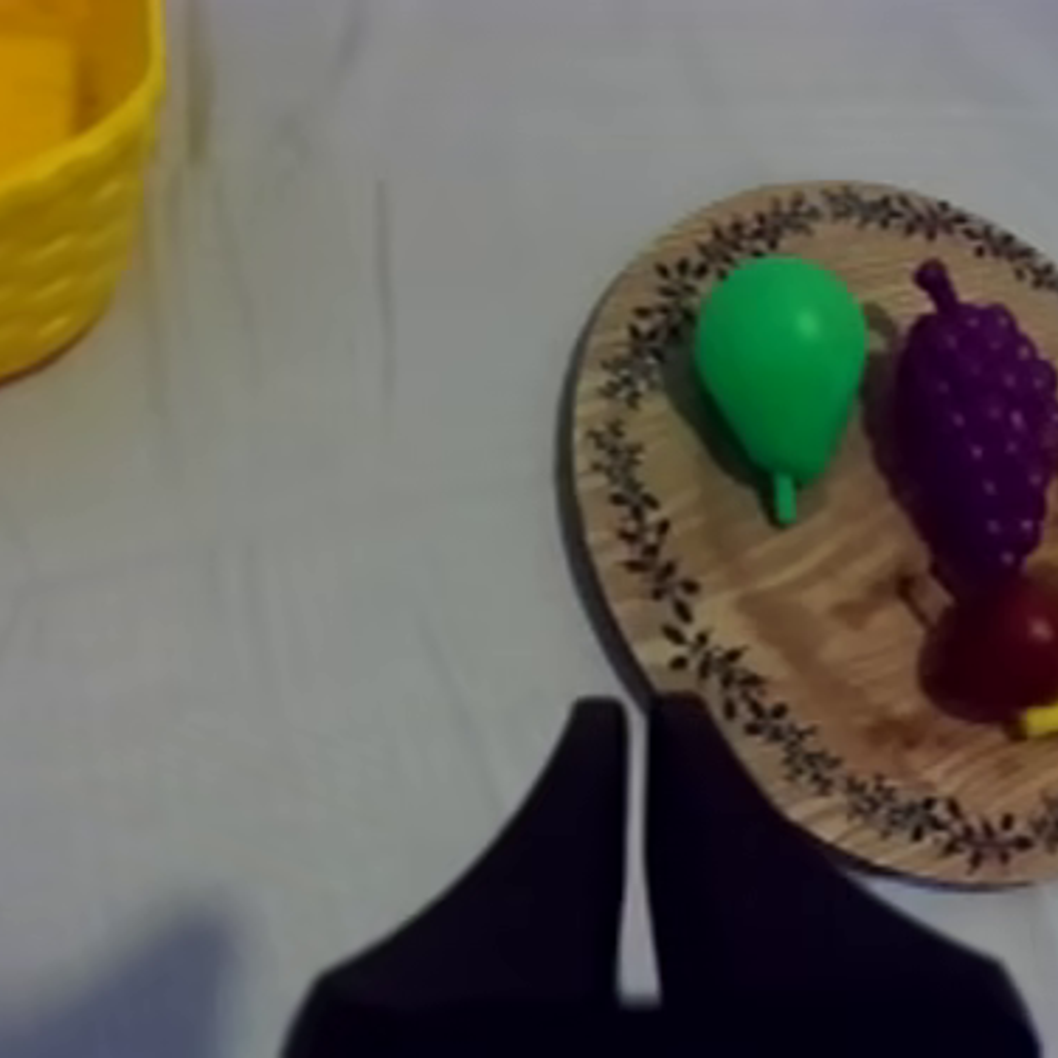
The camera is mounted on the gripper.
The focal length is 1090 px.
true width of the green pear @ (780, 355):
0.065m
